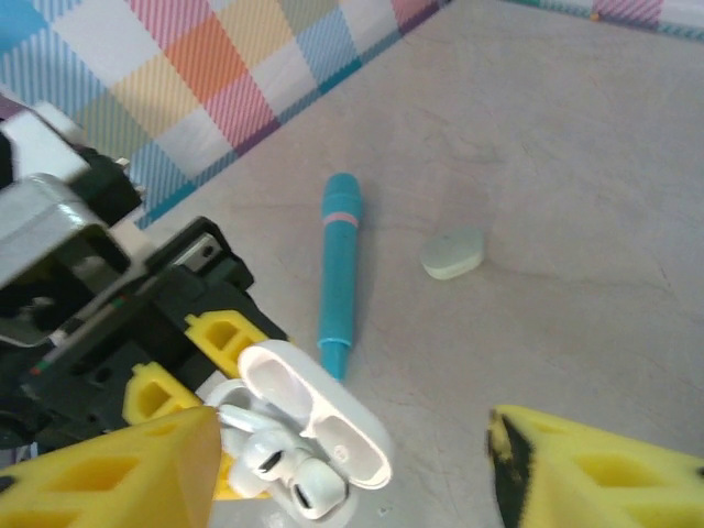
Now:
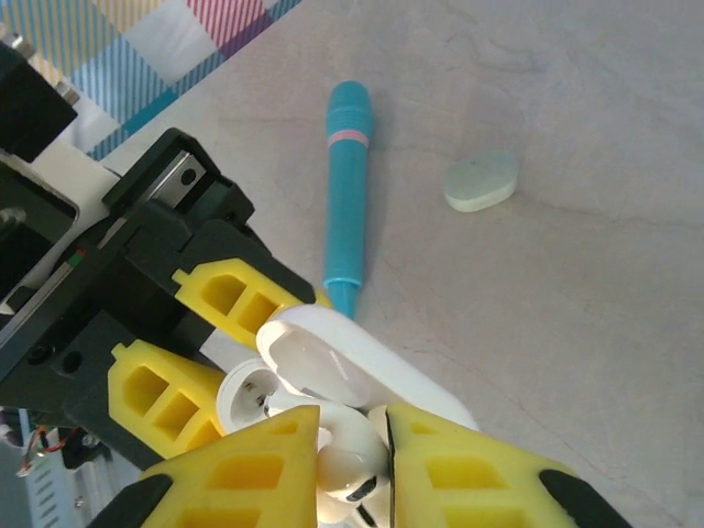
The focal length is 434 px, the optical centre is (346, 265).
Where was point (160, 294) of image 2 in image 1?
[176, 332]
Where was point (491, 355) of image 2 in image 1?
[466, 405]
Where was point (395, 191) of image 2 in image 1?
[382, 264]
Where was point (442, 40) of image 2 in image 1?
[421, 138]
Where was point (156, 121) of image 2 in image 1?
[177, 208]
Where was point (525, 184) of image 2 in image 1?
[492, 254]
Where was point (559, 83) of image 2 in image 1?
[517, 170]
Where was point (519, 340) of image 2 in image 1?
[491, 390]
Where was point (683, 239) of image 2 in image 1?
[627, 297]
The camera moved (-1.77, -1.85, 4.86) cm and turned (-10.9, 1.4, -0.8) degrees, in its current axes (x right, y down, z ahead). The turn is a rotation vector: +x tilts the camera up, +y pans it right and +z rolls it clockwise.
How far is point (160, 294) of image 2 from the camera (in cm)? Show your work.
Same point in image 1: (176, 332)
Lens distortion: small
Without the rotation = (176, 332) rotated by (10.9, -1.4, 0.8) degrees = (165, 247)
Parallax in y = 247 − 294 = -47 px
Pixels from centre = 247 − 265 = -18 px
Depth = (focal length × move down − pixels from centre × move ahead) ÷ parallax = (434 × (-1.85) − (-18) × 4.86) ÷ (-47) = (-802.9 − (-87.48)) ÷ (-47) = -715.42 ÷ (-47) = 15.2 cm
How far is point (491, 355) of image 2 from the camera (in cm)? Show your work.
Same point in image 1: (466, 405)
Lens distortion: small
Without the rotation = (466, 405) rotated by (10.9, -1.4, 0.8) degrees = (449, 319)
Parallax in x = 449 − 491 = -42 px
Pixels from centre = 449 − 346 = 103 px
Depth = (focal length × move right − pixels from centre × move ahead) ÷ parallax = (434 × (-1.77) − 103 × 4.86) ÷ (-42) = (-768.18 − 500.58) ÷ (-42) = -1268.76 ÷ (-42) = 30.2 cm
